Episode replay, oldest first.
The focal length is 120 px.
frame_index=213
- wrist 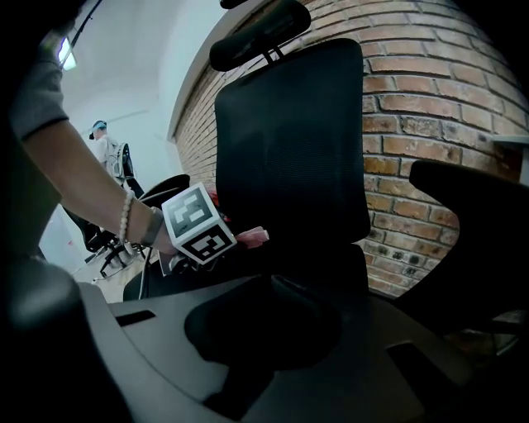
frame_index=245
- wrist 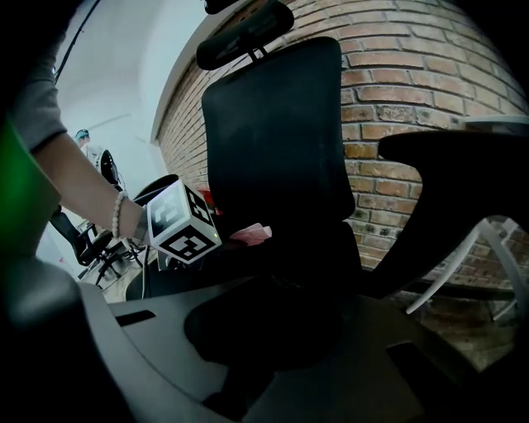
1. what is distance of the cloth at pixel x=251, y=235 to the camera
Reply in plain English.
I'd estimate 264mm.
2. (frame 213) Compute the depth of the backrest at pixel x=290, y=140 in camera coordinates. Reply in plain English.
Its depth is about 285mm.
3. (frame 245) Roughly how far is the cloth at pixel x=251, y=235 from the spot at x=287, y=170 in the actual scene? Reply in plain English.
Around 193mm, point to point.
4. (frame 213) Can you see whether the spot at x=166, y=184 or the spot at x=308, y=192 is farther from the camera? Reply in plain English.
The spot at x=166, y=184 is the more distant one.
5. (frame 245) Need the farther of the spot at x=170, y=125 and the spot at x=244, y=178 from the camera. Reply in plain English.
the spot at x=170, y=125
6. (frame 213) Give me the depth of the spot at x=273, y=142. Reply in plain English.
It's about 310mm away.
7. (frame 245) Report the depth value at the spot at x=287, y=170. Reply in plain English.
Estimated at 324mm.
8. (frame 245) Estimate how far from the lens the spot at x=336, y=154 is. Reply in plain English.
247mm.
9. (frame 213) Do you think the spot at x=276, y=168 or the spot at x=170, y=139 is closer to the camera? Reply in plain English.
The spot at x=276, y=168 is closer to the camera.
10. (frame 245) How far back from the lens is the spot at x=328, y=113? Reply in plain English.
The spot at x=328, y=113 sits about 234mm away.
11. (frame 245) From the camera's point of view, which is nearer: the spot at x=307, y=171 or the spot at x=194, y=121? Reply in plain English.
The spot at x=307, y=171, it seems.
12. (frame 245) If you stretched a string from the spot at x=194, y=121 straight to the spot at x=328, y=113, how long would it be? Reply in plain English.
Somewhere around 1017mm.
